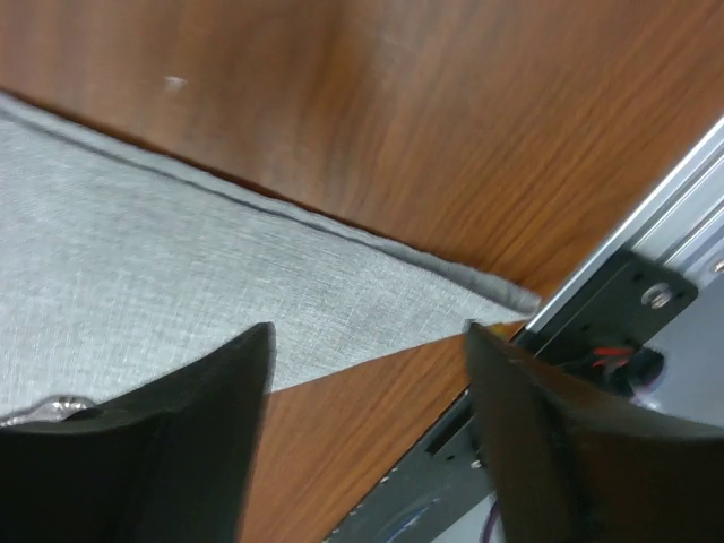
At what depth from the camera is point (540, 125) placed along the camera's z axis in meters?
0.183

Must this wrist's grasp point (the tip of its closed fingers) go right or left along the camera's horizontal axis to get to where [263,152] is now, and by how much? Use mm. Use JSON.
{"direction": "left", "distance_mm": 39}

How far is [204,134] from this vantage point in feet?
0.520

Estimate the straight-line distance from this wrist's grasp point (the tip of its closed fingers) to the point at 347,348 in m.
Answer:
0.095

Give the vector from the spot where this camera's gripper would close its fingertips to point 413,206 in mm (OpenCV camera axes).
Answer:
(20, -50, 46)

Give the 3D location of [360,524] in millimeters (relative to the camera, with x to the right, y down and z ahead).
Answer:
(-10, 216, 389)

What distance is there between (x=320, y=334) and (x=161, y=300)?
0.077m

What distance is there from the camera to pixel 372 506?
1.216 ft

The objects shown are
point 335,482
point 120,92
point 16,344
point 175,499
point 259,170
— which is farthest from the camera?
point 335,482

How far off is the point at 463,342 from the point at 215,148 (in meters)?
0.171

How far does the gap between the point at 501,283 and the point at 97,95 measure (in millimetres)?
189

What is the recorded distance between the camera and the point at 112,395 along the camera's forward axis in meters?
0.229

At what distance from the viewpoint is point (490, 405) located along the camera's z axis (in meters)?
0.114

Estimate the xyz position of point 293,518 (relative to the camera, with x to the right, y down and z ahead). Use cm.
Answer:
(-6.4, 19.7, 36.3)

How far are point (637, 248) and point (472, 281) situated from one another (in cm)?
9.3

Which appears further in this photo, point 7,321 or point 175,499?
point 7,321

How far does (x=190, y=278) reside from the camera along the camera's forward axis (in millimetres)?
194

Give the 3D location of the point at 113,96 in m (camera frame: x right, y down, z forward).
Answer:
(-0.085, -0.060, 0.145)

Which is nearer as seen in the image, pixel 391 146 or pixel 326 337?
pixel 391 146

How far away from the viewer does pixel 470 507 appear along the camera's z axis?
0.404 metres

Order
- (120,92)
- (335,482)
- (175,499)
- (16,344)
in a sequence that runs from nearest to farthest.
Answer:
(175,499) < (120,92) < (16,344) < (335,482)

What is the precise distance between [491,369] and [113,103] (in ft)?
0.478

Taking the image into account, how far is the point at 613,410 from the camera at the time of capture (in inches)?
3.00

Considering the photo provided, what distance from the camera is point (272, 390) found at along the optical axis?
0.250 meters

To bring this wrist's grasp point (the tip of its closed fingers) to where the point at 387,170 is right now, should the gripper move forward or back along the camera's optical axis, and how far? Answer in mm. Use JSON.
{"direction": "forward", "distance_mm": 33}

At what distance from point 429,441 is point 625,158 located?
8.79 inches
